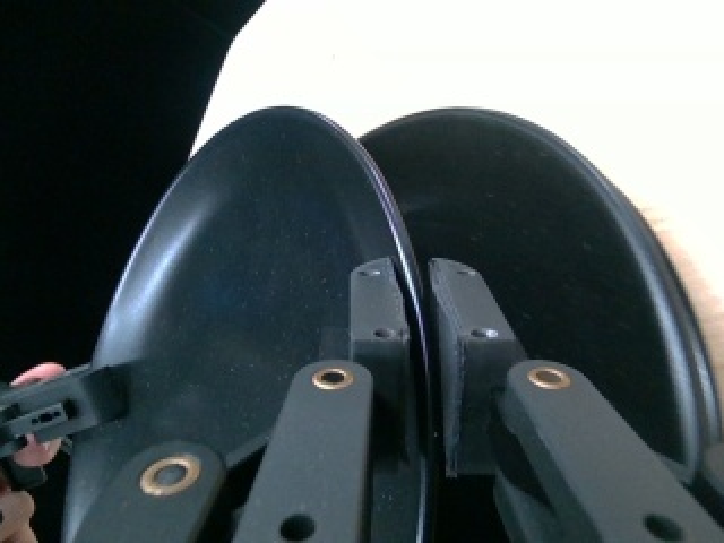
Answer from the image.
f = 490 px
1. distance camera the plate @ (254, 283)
~19.0cm
